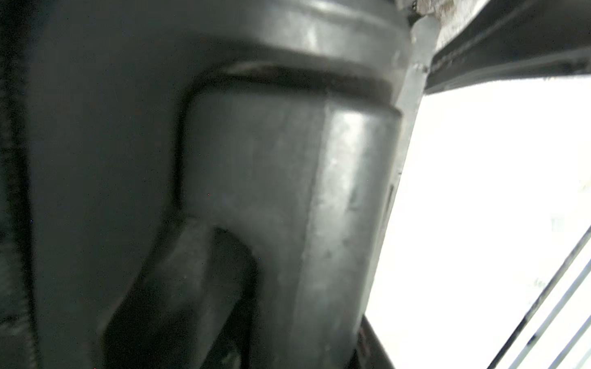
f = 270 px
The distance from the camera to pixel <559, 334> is 266 mm.
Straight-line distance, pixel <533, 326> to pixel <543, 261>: 66 mm.
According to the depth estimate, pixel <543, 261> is 250 mm from the camera.
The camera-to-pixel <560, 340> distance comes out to 268 mm.
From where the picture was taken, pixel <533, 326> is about 268 mm away.
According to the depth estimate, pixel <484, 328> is 276 mm from the camera.
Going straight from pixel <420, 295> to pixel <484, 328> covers 71 mm.
